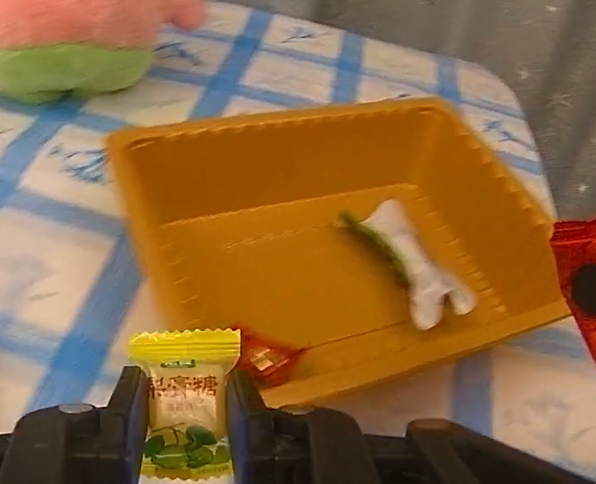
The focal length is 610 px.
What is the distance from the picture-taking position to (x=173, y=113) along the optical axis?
52.3 centimetres

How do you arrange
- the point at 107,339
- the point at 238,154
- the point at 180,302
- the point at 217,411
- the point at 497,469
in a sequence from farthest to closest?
the point at 238,154 > the point at 107,339 > the point at 180,302 > the point at 217,411 > the point at 497,469

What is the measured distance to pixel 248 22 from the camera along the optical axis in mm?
701

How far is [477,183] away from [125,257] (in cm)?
25.8

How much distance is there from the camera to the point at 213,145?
40.4 cm

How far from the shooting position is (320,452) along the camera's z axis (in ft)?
0.296

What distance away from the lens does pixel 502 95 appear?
699 millimetres

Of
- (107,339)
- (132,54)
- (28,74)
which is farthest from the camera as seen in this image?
(132,54)

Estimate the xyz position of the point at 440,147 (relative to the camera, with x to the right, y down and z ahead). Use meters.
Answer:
(0.114, -0.073, 0.474)

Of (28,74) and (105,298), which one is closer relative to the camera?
(105,298)

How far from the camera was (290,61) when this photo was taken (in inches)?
25.39

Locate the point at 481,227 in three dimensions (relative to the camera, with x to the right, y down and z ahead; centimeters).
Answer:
(13.7, -1.0, 44.4)

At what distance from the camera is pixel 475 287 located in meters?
0.433

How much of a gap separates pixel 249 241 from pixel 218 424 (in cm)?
28.3

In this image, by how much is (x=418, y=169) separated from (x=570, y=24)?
16.84 inches

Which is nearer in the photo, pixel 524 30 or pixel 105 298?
pixel 105 298

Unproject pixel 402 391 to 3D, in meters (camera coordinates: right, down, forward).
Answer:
(0.065, 0.089, 0.360)

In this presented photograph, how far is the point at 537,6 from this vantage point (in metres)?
0.718

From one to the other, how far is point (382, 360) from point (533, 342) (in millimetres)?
171

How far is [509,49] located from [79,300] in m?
0.656

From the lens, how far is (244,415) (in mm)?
113

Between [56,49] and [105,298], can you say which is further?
[56,49]

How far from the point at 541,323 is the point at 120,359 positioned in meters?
0.242
